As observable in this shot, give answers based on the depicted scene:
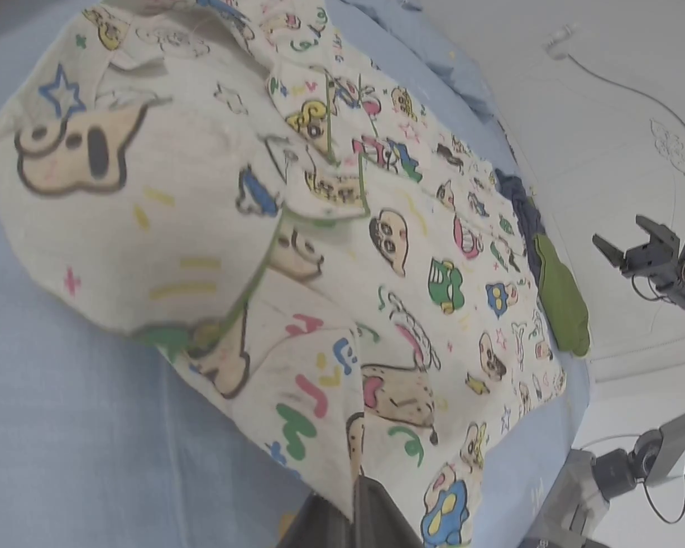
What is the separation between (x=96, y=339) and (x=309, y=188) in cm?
12.1

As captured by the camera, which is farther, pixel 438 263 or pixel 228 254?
pixel 438 263

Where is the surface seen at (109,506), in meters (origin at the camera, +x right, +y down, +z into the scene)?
(-0.076, 0.070, 0.057)

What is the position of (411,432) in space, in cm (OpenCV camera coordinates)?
(3.6, 8.0, 13.1)

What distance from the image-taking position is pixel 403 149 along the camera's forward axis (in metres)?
0.281

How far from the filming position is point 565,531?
182 millimetres

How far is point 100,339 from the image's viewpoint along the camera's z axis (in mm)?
79

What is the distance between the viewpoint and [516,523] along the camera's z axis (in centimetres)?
18.7

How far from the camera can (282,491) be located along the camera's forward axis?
0.307ft

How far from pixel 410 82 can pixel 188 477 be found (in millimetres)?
566

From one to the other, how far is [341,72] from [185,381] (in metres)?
0.296

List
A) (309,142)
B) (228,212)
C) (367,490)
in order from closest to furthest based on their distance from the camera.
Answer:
(367,490) → (228,212) → (309,142)

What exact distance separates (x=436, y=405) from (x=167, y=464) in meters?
0.152

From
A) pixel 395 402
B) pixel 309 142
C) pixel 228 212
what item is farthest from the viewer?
pixel 309 142

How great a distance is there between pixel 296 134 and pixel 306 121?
0.011 m

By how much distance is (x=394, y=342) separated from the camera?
0.167 meters

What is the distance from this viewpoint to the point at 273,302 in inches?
3.80

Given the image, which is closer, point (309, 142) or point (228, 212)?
point (228, 212)

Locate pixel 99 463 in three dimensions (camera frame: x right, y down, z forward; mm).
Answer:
(-79, 56, 62)

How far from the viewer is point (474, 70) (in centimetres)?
77.7

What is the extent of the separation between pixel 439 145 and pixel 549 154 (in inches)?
35.96

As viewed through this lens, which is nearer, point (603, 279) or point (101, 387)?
point (101, 387)

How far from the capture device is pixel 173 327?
0.267 feet
